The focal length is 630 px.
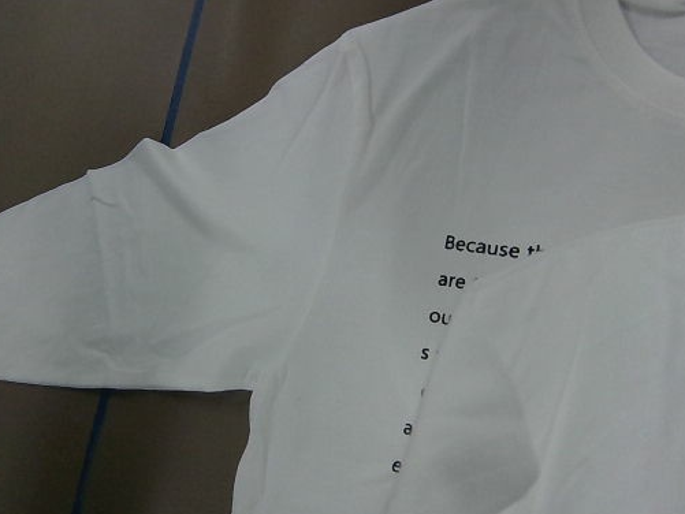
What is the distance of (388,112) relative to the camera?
423 mm

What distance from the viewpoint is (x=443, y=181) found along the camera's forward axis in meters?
0.396

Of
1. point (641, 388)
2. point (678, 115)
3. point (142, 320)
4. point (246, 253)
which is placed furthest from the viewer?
point (142, 320)

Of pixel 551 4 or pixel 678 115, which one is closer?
pixel 678 115

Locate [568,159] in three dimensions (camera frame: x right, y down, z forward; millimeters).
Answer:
(130, -56, 364)

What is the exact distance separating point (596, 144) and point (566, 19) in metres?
0.082

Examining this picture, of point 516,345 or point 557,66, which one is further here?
point 557,66

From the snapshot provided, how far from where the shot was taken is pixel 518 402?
307 mm

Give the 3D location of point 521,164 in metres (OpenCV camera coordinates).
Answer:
(0.106, -0.055, 0.376)

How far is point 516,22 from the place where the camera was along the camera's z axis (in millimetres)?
394

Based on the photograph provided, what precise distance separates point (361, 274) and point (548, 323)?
0.424 ft

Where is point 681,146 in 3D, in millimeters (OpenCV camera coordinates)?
(181, -59, 338)

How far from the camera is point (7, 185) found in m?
0.597

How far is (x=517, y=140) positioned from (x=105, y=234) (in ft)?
1.109

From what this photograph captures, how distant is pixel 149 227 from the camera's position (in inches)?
19.80

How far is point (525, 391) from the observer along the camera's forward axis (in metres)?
0.311

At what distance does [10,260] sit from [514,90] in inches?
18.15

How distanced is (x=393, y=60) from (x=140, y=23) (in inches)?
10.22

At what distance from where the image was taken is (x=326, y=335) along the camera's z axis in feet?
1.355

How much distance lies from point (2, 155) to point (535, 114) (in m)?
0.504

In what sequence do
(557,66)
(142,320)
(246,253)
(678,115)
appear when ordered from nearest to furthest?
(678,115), (557,66), (246,253), (142,320)

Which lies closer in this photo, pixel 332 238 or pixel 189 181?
pixel 332 238

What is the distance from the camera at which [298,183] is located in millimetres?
445
